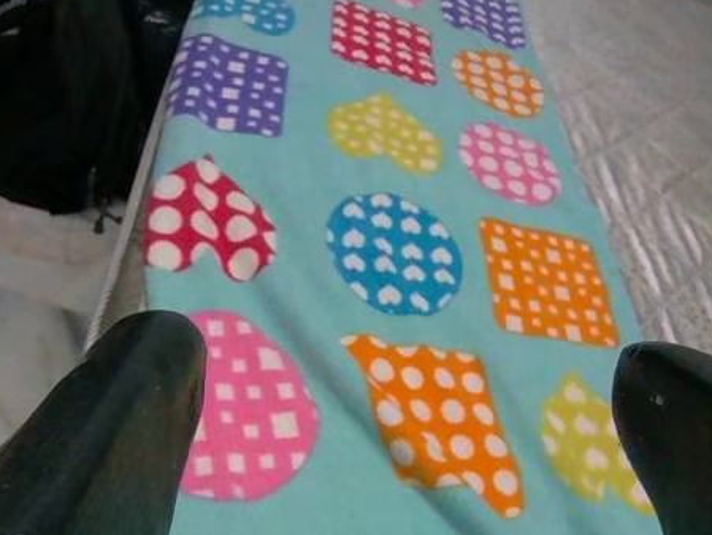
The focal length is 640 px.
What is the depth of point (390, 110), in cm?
68.7
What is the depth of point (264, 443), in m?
0.42
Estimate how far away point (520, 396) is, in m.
0.52
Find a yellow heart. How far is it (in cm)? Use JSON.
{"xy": [371, 126], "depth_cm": 66.1}
